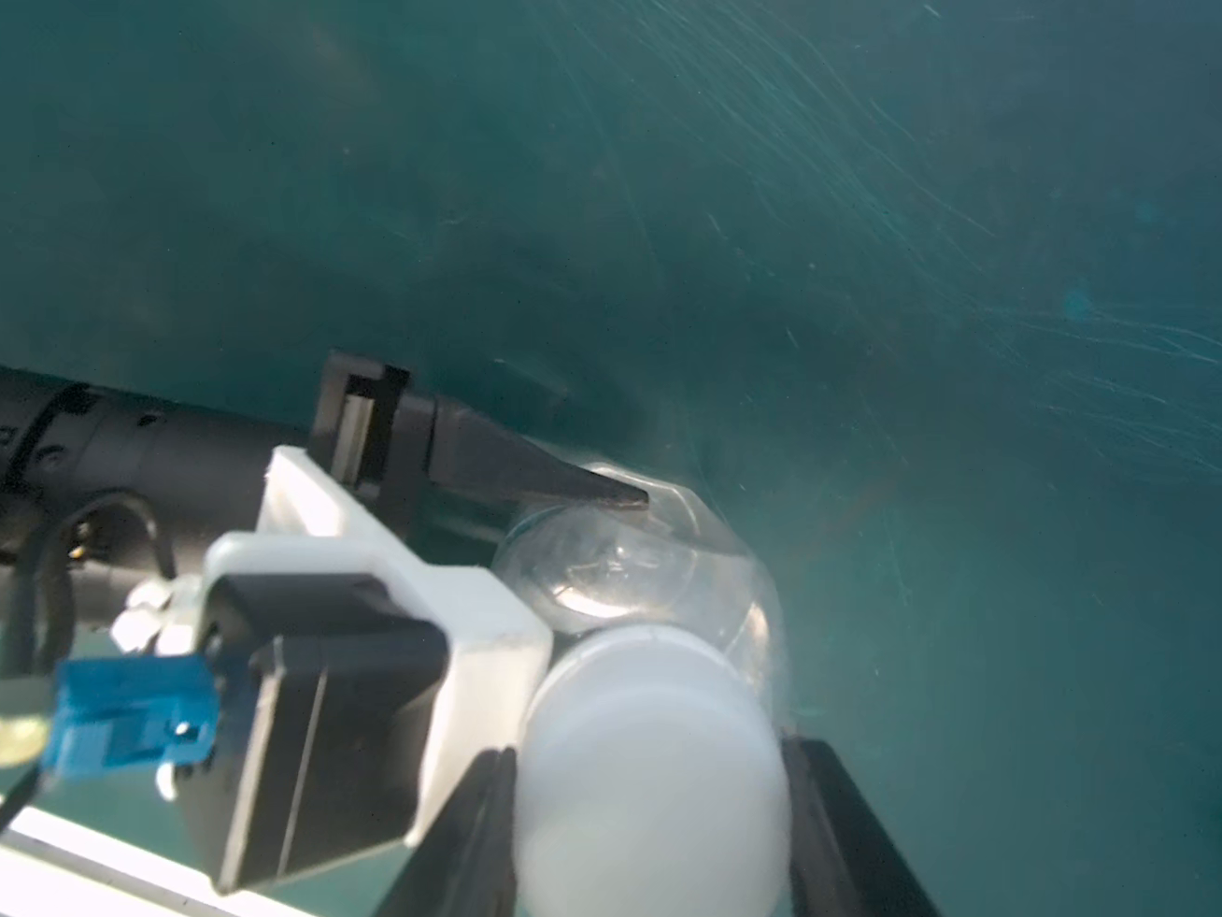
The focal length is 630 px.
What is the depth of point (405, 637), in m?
0.098
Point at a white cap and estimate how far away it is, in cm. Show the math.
Pixel: (647, 807)
Edges: (516, 805), (788, 805)
Size in the image = 788 - 516 = 272 px
Real size ≈ 3.8 cm
Depth = focal length * real size / size in the image = 630 * 3.8 / 272 = 8.8 cm
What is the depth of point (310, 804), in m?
0.089
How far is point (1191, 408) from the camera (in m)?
0.272
